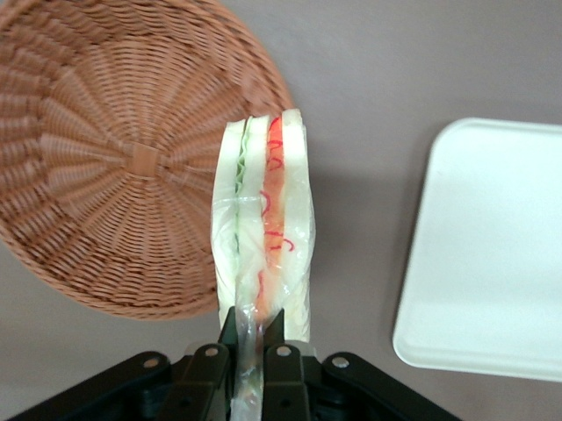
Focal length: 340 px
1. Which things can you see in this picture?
A wrapped sandwich, a woven basket, a white tray and a black gripper
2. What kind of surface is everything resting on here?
The things are on a plain, smooth grey surface.
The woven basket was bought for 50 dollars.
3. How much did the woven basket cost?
50 dollars
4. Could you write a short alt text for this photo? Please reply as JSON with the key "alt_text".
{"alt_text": "A black gripper holding a wrapped sandwich between a round woven basket and a white tray"}
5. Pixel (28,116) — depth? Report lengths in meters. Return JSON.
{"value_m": 0.311}
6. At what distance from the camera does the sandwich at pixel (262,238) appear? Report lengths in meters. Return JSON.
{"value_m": 0.159}
